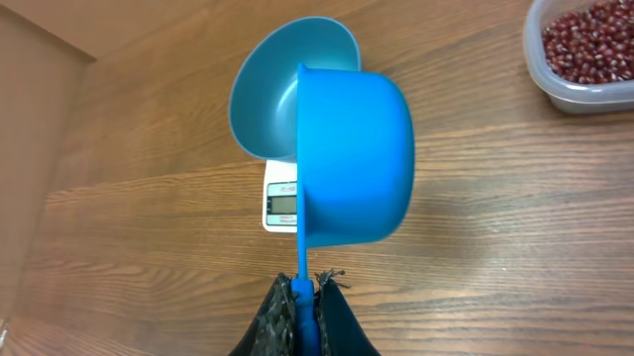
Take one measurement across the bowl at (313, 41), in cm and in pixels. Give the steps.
True span ≈ 16.8 cm
Opposite edges: (243, 146), (334, 20)
Apparent span = sqrt((334 - 243)^2 + (146 - 20)^2) = 155 px
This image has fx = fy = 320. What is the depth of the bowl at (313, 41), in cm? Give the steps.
Depth = focal length * true span / apparent span = 320 * 16.8 / 155 = 34.7 cm
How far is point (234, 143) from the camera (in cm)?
51.0
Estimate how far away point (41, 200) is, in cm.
79.9
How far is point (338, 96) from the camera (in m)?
0.117
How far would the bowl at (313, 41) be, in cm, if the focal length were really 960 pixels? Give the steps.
Depth = focal length * true span / apparent span = 960 * 16.8 / 155 = 104.1 cm
